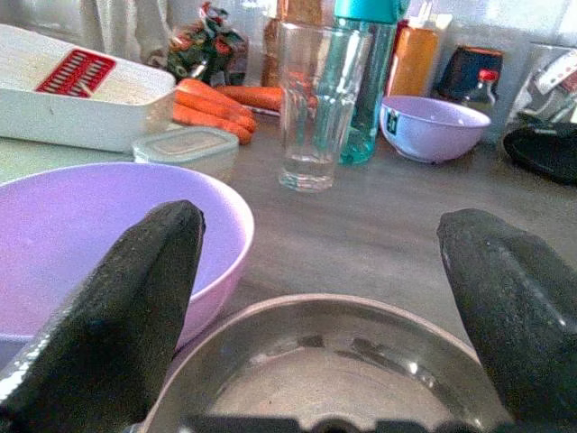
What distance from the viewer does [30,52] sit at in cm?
36.6

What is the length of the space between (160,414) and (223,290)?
1.98 inches

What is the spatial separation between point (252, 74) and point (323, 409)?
0.610m

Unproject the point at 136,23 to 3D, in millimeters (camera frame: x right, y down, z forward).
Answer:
(-326, -408, 790)

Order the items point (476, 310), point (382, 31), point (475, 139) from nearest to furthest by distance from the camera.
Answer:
point (476, 310) < point (382, 31) < point (475, 139)

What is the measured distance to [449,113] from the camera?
0.513 metres

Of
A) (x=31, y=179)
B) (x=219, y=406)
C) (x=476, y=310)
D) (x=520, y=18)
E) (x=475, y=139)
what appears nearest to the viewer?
(x=476, y=310)

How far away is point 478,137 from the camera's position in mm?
445

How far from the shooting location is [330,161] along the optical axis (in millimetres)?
361

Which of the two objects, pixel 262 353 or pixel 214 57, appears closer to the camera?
pixel 262 353

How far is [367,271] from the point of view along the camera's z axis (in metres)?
0.259

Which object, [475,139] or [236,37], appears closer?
[475,139]

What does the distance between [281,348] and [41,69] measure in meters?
0.359

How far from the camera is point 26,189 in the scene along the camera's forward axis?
0.643ft

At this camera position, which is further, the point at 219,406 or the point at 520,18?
the point at 520,18

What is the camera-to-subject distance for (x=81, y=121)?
325 mm

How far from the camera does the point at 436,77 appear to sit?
0.554m

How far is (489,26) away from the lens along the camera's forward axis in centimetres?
54.6

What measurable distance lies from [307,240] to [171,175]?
11.5cm

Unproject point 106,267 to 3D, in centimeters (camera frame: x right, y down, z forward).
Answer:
(-3.2, 1.0, 6.4)

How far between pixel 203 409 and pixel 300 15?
1.886 feet

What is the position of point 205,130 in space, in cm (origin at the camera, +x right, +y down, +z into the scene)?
(-8.2, -8.1, 36.3)

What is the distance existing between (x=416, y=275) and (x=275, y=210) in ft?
0.422
